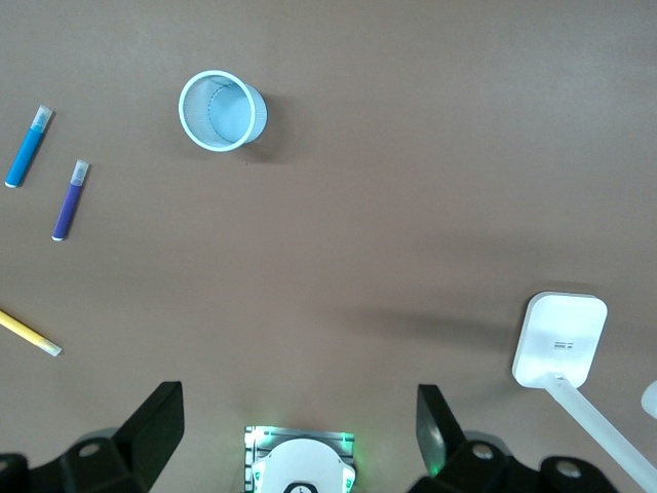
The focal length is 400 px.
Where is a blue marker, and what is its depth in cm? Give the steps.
Pixel: (35, 134)
Edges: (10, 187), (47, 108)
Apparent size = √((47 - 10)² + (187 - 108)²) = 87 px
Actual size ≈ 13.0 cm
Distance = focal length × actual size / apparent size = 400 × 13.0 / 87 = 59.8 cm
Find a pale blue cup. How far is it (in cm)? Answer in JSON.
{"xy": [222, 112], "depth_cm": 54.7}
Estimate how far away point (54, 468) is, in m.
0.10
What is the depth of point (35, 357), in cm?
67.3
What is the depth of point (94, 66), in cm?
53.7
